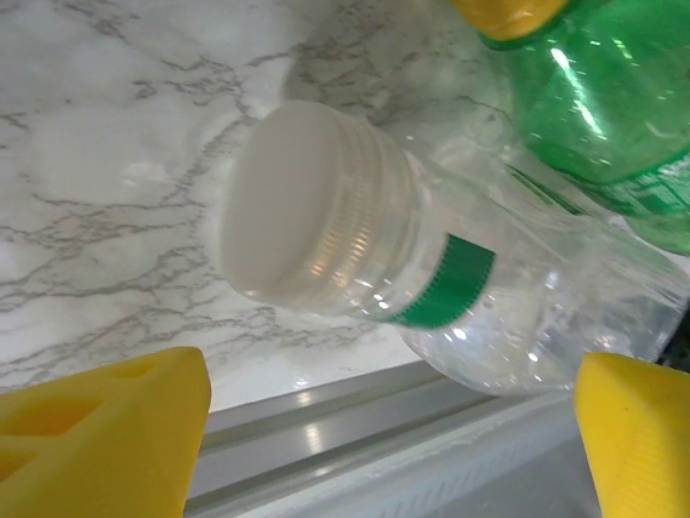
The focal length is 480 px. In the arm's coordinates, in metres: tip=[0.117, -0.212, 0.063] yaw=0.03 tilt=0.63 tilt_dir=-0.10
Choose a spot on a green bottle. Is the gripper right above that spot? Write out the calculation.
Green bottle: at (643, 100)
Spot straight below the gripper: (280, 245)
Offset right in the image ~ 0.076 m
Offset up in the image ~ 0.040 m
Image right, in the arm's axes = (cos(yaw), sin(yaw)) = (cos(0.03), sin(0.03)) = (1.000, 0.030)
Image up, in the arm's axes = (-sin(yaw), cos(yaw)) = (-0.030, 1.000)
Move = offset right * image right + offset up * image up = 0.076 * (1.000, 0.030) + 0.040 * (-0.030, 1.000) = (0.075, 0.042) m
Goal = tip + move = (0.117, -0.212) + (0.075, 0.042) = (0.192, -0.170) m
Length of the move = sqrt(0.075**2 + 0.042**2) = 0.086 m
Lined up (within 0.02 m)? 0.086 >= 0.02, so no
